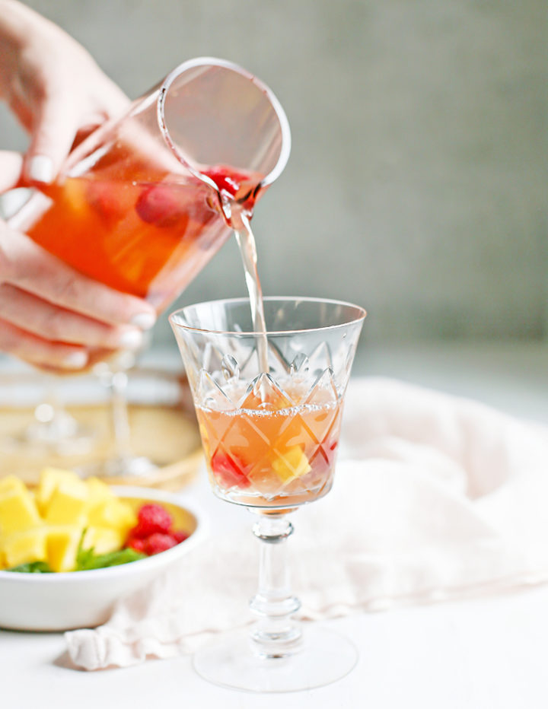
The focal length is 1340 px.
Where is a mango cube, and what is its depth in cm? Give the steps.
Pixel: (62, 546)
Edges: (59, 570), (65, 525)
Size in pixels = √((65 − 59)² + (570 − 525)²) = 45 px
Actual size ≈ 2.1 cm
Distance from the camera = focal length × actual size / size in pixels = 1340 × 2.1 / 45 = 62.5 cm
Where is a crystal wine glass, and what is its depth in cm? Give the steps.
Pixel: (270, 462)
Edges: (267, 300), (276, 690)
Size in pixels = √((276 − 267)² + (690 − 300)²) = 390 px
Actual size ≈ 16.2 cm
Distance from the camera = focal length × actual size / size in pixels = 1340 × 16.2 / 390 = 55.7 cm
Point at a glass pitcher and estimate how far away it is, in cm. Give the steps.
Pixel: (163, 182)
Edges: (67, 262), (268, 89)
Size in pixels = √((268 − 67)² + (262 − 89)²) = 265 px
Actual size ≈ 11.7 cm
Distance from the camera = focal length × actual size / size in pixels = 1340 × 11.7 / 265 = 59.2 cm
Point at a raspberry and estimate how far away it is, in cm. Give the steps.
Pixel: (163, 206)
Edges: (139, 196), (188, 217)
Size in pixels = √((188 − 139)² + (217 − 196)²) = 53 px
Actual size ≈ 2.3 cm
Distance from the camera = focal length × actual size / size in pixels = 1340 × 2.3 / 53 = 58.2 cm
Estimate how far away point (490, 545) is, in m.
0.626
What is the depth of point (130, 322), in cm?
61.9
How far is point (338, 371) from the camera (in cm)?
55.9
